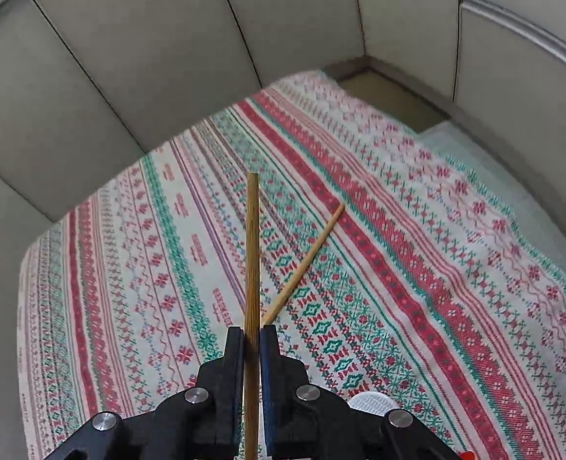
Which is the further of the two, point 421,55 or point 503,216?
point 421,55

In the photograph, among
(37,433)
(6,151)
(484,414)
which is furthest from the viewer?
(6,151)

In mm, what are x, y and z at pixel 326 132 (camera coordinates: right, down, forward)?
(54, -119, 348)

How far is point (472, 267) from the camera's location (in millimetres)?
220

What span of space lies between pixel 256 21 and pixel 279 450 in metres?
0.896

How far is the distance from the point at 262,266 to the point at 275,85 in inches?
12.07

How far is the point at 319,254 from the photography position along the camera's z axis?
0.267 m

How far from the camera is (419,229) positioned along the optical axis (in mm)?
256

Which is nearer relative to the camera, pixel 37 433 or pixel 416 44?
pixel 37 433

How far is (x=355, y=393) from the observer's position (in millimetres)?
190

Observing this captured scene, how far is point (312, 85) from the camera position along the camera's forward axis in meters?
0.412

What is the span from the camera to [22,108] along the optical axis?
50.7 cm

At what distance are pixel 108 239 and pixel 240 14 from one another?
68.5cm

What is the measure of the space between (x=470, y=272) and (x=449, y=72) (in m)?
0.685

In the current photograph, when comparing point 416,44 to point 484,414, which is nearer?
point 484,414

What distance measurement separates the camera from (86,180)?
0.772 meters

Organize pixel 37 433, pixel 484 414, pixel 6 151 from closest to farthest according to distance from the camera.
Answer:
pixel 484 414
pixel 37 433
pixel 6 151

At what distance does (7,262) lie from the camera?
0.504 meters

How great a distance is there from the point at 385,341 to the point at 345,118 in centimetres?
26.8

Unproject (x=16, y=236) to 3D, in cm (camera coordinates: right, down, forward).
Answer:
(-72.4, -0.5, 57.9)

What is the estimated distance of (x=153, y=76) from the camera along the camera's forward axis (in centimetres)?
66.8

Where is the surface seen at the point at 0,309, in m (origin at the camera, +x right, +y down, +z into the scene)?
(-0.621, 0.159, 0.421)

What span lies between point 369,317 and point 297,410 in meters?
0.173
